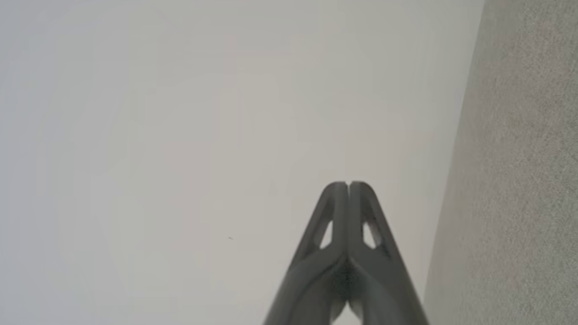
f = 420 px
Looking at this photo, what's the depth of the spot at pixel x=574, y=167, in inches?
7.4 in.
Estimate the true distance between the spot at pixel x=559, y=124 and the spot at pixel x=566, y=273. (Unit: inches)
3.0 in.
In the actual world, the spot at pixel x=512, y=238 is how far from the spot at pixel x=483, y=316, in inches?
3.5 in.
